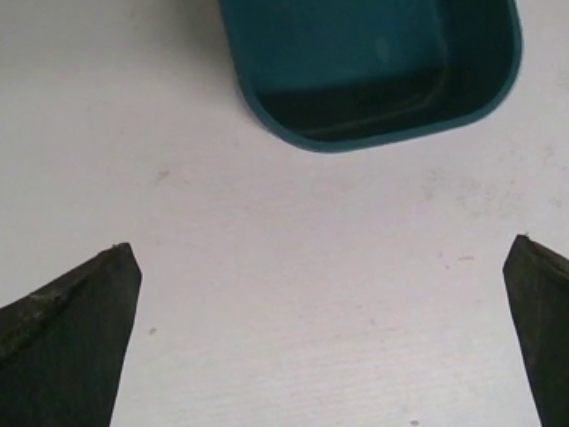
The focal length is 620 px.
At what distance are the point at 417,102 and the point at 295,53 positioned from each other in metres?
0.08

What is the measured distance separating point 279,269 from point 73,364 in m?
0.27

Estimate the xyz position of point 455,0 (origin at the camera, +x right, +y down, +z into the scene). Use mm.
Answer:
(107, -133, 378)

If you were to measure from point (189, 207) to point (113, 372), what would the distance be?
23.0 cm

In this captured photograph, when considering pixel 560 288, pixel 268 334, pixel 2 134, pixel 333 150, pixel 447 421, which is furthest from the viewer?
pixel 447 421

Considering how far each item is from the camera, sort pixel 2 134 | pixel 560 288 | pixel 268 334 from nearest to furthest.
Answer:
pixel 560 288
pixel 2 134
pixel 268 334

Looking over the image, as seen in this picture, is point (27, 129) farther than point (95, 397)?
Yes

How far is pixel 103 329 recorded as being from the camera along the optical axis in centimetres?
13.2

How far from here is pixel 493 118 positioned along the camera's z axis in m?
0.41

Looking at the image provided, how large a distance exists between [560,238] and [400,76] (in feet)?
0.51

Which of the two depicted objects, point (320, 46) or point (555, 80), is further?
point (555, 80)

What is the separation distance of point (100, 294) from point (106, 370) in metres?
0.02

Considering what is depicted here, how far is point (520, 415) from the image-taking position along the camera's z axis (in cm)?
41.3

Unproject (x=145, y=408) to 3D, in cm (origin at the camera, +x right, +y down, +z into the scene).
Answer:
(-7.9, 11.0, 36.2)

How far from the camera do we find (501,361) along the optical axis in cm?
41.0

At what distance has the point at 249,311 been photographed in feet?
1.23

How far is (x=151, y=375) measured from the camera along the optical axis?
362 millimetres

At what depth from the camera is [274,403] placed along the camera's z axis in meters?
0.38

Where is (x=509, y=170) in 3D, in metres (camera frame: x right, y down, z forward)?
(0.149, -0.029, 0.410)

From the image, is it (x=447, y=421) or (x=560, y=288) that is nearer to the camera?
(x=560, y=288)

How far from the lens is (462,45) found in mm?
381

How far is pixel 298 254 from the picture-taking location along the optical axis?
380mm

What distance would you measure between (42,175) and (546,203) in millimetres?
320
